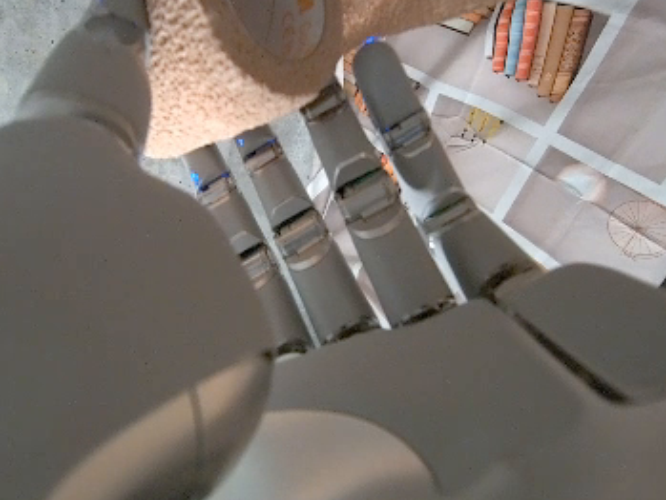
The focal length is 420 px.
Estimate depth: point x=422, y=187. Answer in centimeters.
The camera is separated from point x=422, y=187 by 11.7 centimeters.
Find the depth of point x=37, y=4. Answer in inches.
In this image, the depth of point x=37, y=4 is roughly 22.4 inches.
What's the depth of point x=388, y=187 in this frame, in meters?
Point x=388, y=187 lies at roughly 0.116 meters from the camera.
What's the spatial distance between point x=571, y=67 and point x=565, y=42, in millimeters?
The segment joining point x=571, y=67 and point x=565, y=42 has a length of 32 millimeters.
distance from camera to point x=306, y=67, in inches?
The camera is separated from point x=306, y=67 by 4.2 inches.
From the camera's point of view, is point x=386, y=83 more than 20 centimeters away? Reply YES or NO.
NO.
